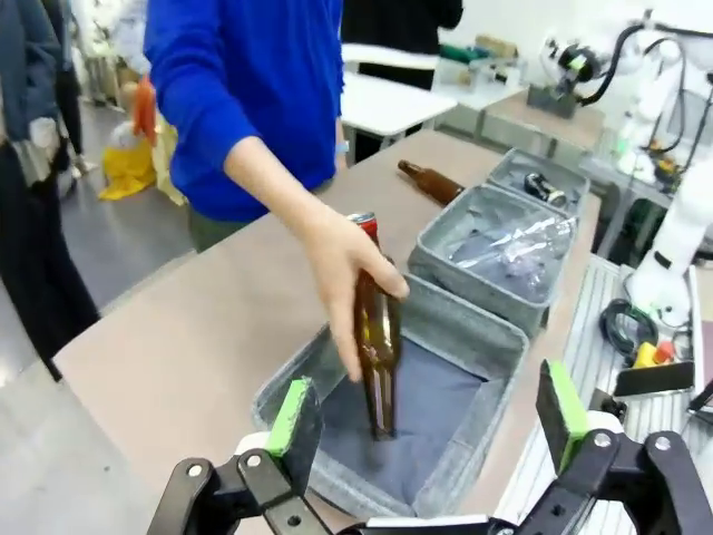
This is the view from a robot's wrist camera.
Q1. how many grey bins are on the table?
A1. there are three grey bins.

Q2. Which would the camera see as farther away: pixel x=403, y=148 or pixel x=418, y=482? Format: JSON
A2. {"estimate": "pixel x=403, y=148"}

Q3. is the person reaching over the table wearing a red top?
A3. no, their top is blue.

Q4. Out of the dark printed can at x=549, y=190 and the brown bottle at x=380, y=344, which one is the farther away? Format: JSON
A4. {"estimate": "dark printed can"}

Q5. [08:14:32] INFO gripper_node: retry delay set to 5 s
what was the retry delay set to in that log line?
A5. the retry delay was set to 5 s.

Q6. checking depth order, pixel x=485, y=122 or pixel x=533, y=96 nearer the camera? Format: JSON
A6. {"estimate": "pixel x=533, y=96"}

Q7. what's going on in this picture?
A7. a person is holding a glass bottle over a fabric bin on a table, with more bins nearby and robot gripper jaws at the bottom of the view.

